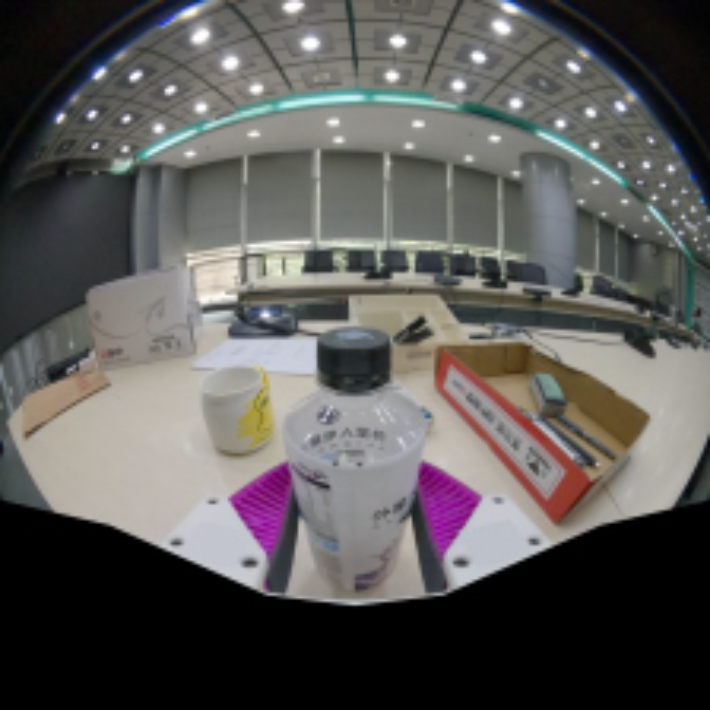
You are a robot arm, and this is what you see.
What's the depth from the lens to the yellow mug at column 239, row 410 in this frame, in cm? about 28.0 centimeters
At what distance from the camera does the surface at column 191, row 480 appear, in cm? about 24.8 centimeters
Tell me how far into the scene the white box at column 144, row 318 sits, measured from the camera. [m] about 0.519 meters
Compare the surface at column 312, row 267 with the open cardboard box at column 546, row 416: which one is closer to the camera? the open cardboard box at column 546, row 416
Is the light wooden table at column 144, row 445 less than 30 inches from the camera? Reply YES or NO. YES
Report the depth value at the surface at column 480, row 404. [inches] about 13.3 inches
